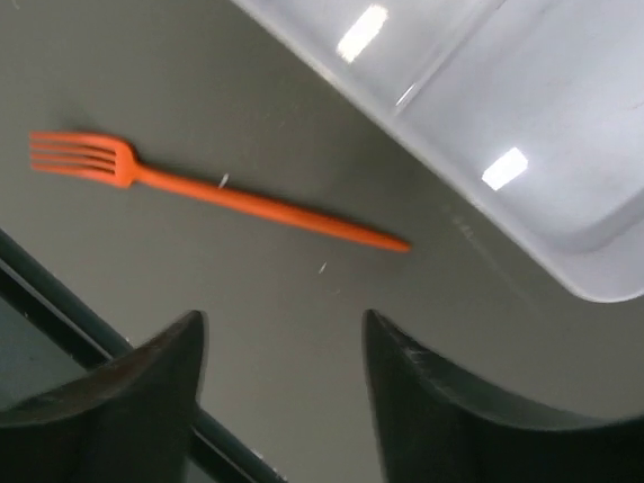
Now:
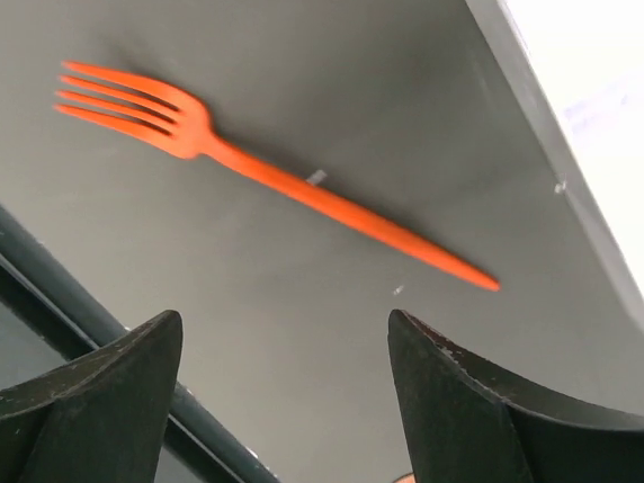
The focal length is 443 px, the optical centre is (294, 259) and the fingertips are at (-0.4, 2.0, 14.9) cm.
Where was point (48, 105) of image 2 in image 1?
[26, 166]
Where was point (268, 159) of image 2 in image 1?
[185, 175]
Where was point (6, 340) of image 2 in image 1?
[47, 361]
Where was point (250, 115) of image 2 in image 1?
[161, 144]
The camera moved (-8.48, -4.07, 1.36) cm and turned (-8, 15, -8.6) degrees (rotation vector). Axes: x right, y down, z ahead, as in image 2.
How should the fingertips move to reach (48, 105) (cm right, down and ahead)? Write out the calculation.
Match in image 1: (26, 166)
Lens distortion: small
Without the rotation = (26, 166) rotated by (8, -15, 8.6) degrees = (-160, 6)
Disparity in x = -160 - 48 = -208 px
Pixels from centre = -160 - 294 = -454 px
Depth = (focal length × move right - pixels from centre × move ahead) / disparity = (443 × (-8.48) - (-454) × 1.36) / (-208) = (-3756.64 - (-617.44)) / (-208) = -3139.2 / (-208) = 15.1 cm
Right of the camera = (x - centre x) × depth / focal length = (48 - 294) × 15.1 / 443 = -8.4 cm
Down from the camera = (y - centre y) × depth / focal length = (105 - 259) × 15.1 / 443 = -5.2 cm
From the fingertips = (right, down, depth) - fingertips = (-8.4, -5.2, 15.1) - (-0.4, 2.0, 14.9) = (-8.0, -7.2, 0.2) cm
Would closing now pinch that exact spot? no
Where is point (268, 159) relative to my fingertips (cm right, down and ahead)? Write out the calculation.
Match in image 1: (185, 175)
Lens distortion: small
Without the rotation = (185, 175) rotated by (8, -15, 8.6) degrees = (64, 68)
Disparity in x = 64 - 268 = -204 px
Pixels from centre = 64 - 294 = -230 px
Depth = (focal length × move right - pixels from centre × move ahead) / disparity = (443 × (-8.48) - (-230) × 1.36) / (-204) = (-3756.64 - (-312.8)) / (-204) = -3443.84 / (-204) = 16.9 cm
Right of the camera = (x - centre x) × depth / focal length = (268 - 294) × 16.9 / 443 = -1.0 cm
Down from the camera = (y - centre y) × depth / focal length = (159 - 259) × 16.9 / 443 = -3.8 cm
From the fingertips = (right, down, depth) - fingertips = (-1.0, -3.8, 16.9) - (-0.4, 2.0, 14.9) = (-0.6, -5.8, 2.0) cm
Would closing now pinch that exact spot? no
